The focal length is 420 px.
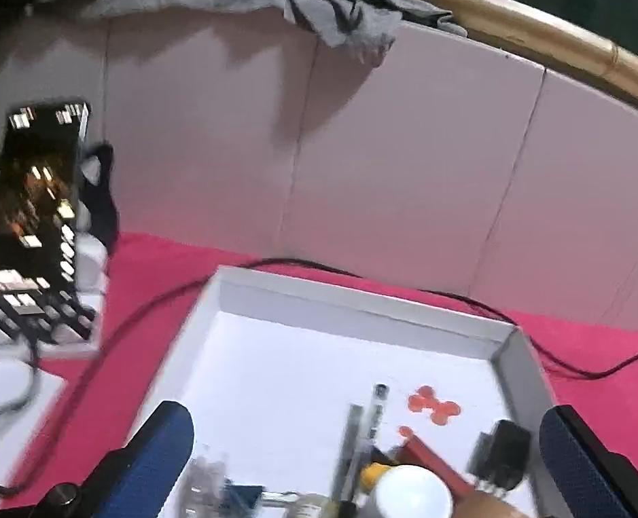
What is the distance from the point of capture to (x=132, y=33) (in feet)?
1.019

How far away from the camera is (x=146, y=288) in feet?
1.111

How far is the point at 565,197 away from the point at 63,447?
1.501 feet

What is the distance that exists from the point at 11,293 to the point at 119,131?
7.43 inches

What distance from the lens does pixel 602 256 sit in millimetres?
380

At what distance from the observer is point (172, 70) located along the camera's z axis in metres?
0.328

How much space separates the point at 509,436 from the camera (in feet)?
0.780

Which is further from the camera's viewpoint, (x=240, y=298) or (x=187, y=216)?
(x=187, y=216)

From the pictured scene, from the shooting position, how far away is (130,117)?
0.349 meters

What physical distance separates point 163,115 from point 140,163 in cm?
5.2

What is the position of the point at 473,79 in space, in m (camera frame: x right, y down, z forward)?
(0.126, -0.156, 0.315)

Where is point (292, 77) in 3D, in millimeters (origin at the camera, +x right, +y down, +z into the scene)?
(-25, -153, 328)

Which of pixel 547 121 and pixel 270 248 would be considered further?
pixel 270 248

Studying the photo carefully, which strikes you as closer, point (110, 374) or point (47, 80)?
point (110, 374)

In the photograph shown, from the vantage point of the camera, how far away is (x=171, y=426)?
9.8cm

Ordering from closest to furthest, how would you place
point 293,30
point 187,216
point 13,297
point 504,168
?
point 13,297, point 293,30, point 504,168, point 187,216

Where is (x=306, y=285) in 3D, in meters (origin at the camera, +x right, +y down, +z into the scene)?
(-0.010, 0.020, 0.318)

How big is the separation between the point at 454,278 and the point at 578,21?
39.2 centimetres

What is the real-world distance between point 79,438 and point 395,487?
18.6 centimetres

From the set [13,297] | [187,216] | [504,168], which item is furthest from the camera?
[187,216]

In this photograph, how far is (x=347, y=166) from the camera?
1.189ft

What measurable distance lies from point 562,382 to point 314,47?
365 millimetres

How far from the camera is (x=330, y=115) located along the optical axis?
342 millimetres
